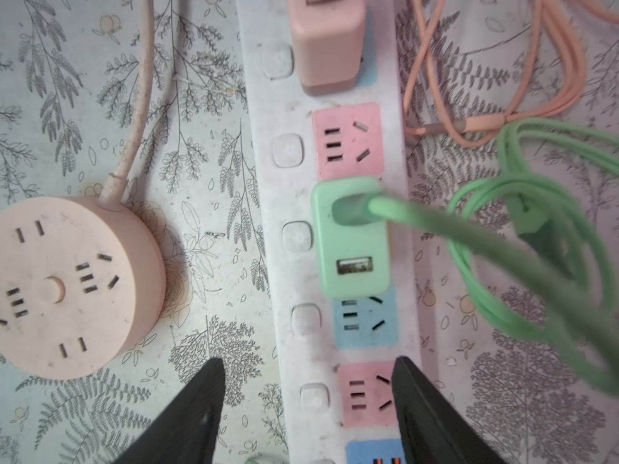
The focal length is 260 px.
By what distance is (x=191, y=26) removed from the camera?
6.24 inches

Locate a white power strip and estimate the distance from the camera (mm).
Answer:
(259, 120), 133 mm

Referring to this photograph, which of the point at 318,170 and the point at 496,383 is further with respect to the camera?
the point at 496,383

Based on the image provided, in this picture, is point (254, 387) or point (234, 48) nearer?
point (234, 48)

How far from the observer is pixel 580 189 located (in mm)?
157

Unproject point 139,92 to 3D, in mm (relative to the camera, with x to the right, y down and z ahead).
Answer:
(-98, -75, 147)

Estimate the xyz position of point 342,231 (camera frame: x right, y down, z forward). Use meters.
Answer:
(0.011, 0.000, 0.091)

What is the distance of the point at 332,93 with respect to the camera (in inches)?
5.03

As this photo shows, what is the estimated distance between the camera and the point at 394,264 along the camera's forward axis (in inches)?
5.36

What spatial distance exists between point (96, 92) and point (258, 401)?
0.219 m

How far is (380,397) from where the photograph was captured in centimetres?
14.3

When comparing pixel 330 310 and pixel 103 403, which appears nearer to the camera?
pixel 330 310

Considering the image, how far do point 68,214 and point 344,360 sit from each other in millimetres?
170

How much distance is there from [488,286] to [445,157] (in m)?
0.081

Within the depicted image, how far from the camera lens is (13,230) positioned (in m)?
0.146

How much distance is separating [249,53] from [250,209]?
8.1 centimetres

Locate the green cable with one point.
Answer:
[464, 240]

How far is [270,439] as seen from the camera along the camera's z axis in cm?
18.2

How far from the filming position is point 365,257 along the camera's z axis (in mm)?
91
